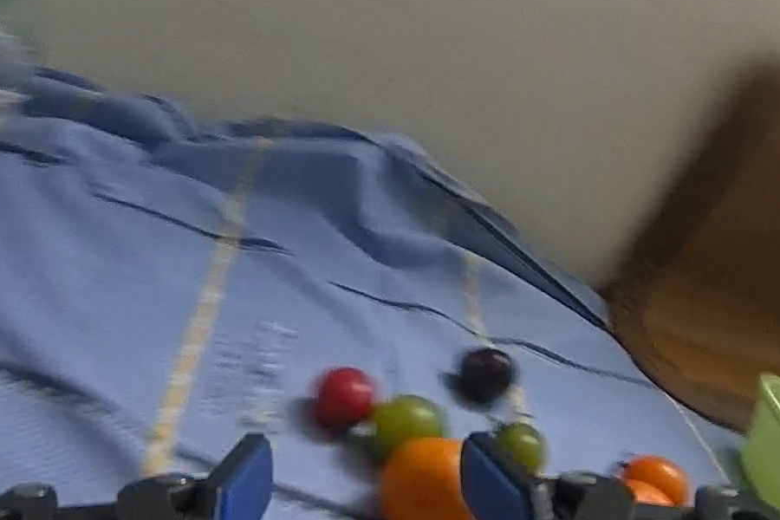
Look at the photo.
* **front-most of the orange @ column 425, row 510, the red tomato @ column 343, row 400:** The orange
* **the red tomato @ column 343, row 400 breadth:** 0.022 m
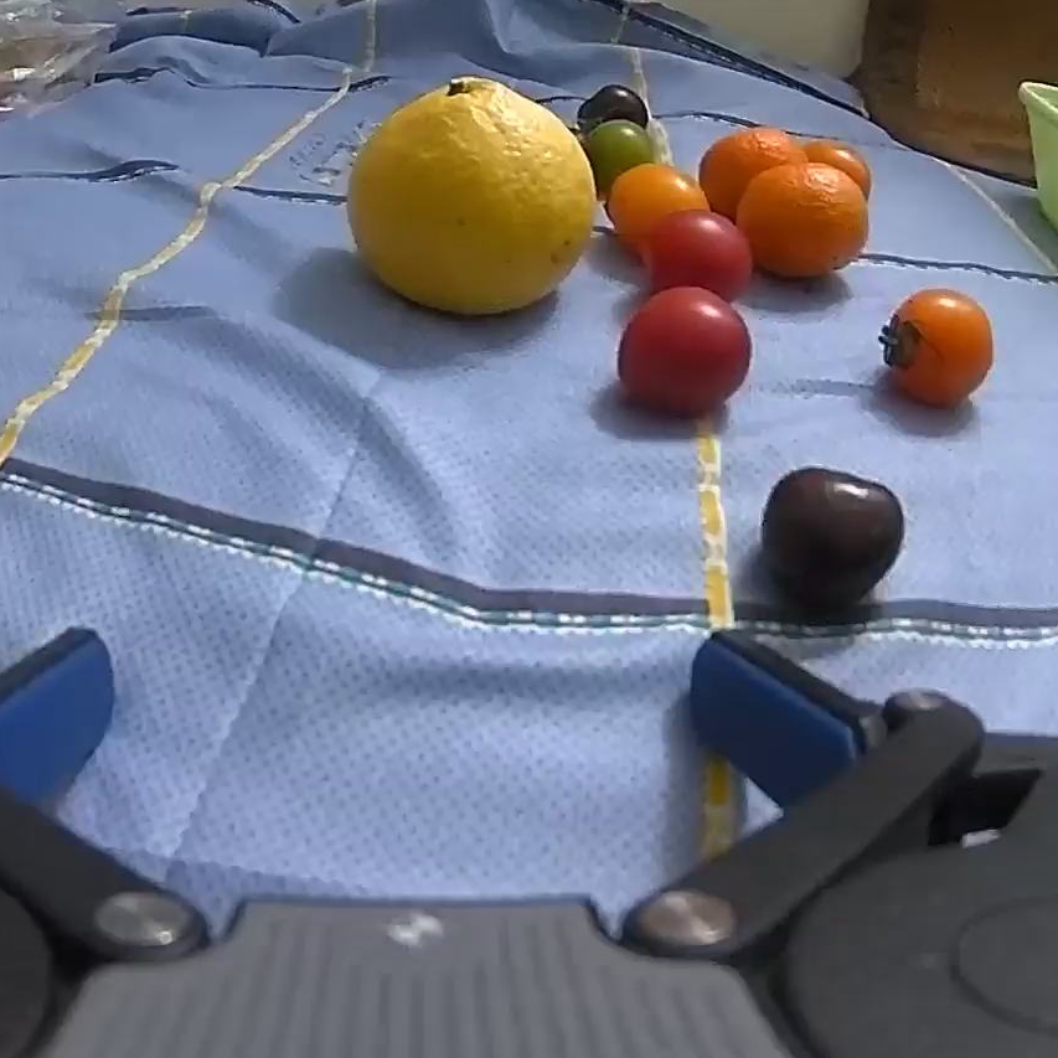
* **the large yellow citrus @ column 470, row 189 breadth:** 0.062 m
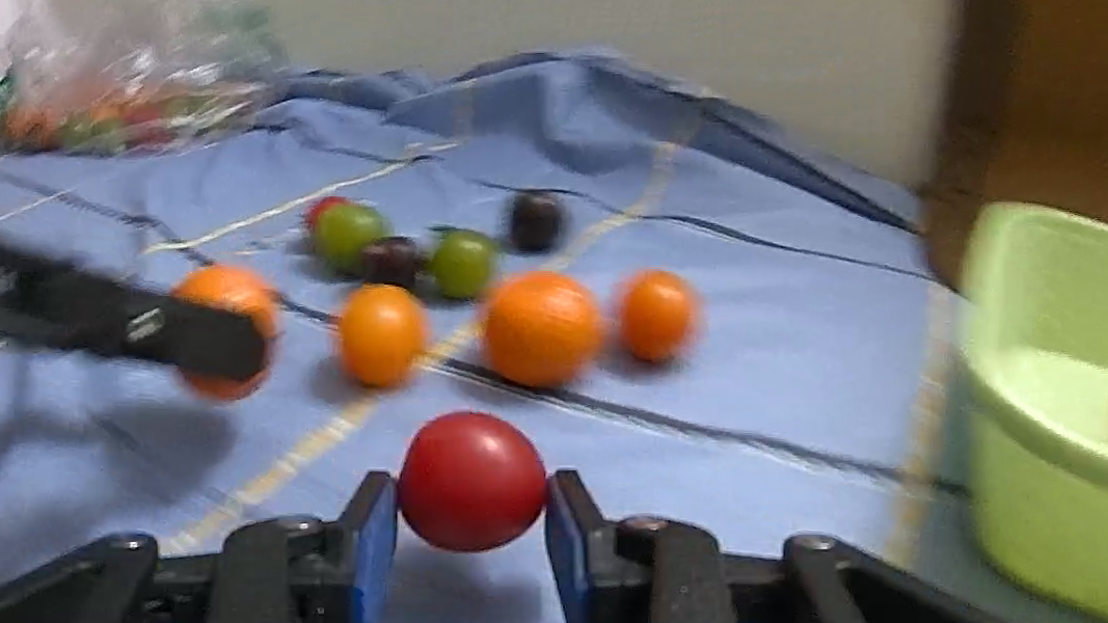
* **the orange fruit @ column 540, row 330 breadth:** 0.037 m
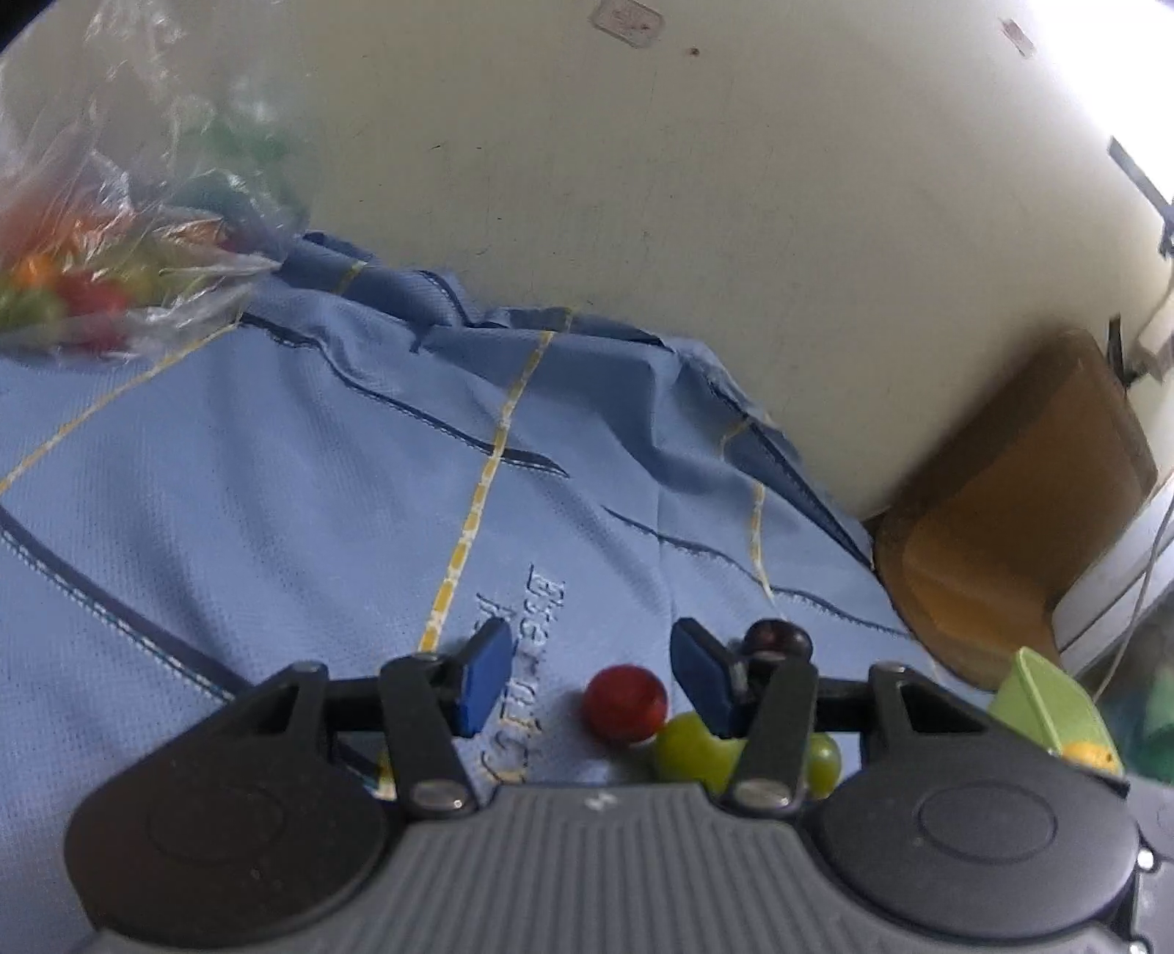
* **the red fruit @ column 625, row 700 breadth:** 0.025 m
